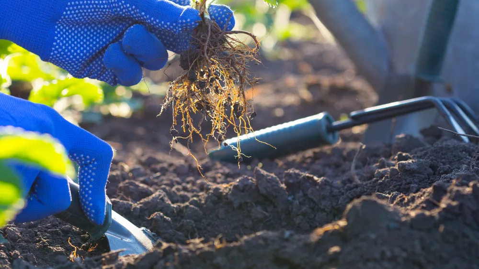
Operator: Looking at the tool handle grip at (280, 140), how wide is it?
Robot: 3.0 centimeters
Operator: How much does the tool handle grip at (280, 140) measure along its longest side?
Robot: 13.0 centimeters
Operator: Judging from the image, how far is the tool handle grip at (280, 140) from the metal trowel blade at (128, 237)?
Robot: 21.5 centimeters
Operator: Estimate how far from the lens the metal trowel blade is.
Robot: 55.6 centimeters
